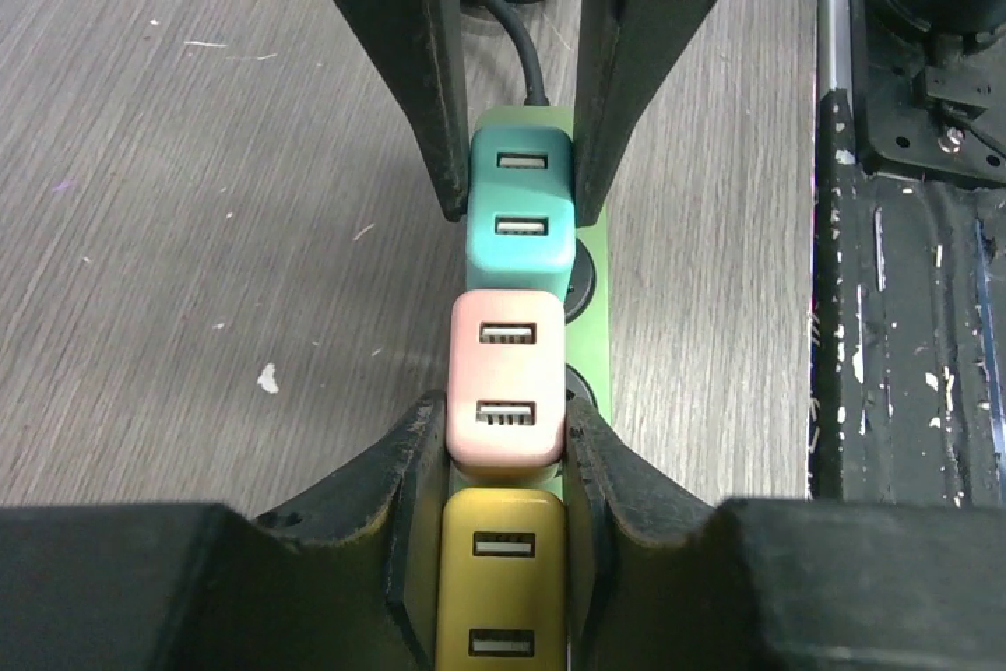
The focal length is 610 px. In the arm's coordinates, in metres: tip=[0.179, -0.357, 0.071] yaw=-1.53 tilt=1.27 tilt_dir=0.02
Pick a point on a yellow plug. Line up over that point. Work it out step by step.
Yellow plug: at (502, 558)
Where the gripper would land: (502, 411)
Offset right in the picture ≈ 0.000 m
Offset up in the picture ≈ -0.035 m
Picture right, in the arm's axes = (cos(yaw), sin(yaw)) = (cos(-1.53), sin(-1.53)) = (0.041, -0.999)
Picture up, in the arm's axes = (-sin(yaw), cos(yaw)) = (0.999, 0.041)
Move = offset right * picture right + offset up * picture up = 0.000 * (0.041, -0.999) + (-0.035) * (0.999, 0.041) = (-0.035, -0.001) m
New position = tip + move = (0.179, -0.357) + (-0.035, -0.001) = (0.144, -0.358) m
Distance to move = sqrt((-0.035)^2 + (-0.001)^2) = 0.035 m
Already lined up (within 0.02 m)? 0.035 >= 0.02, so no
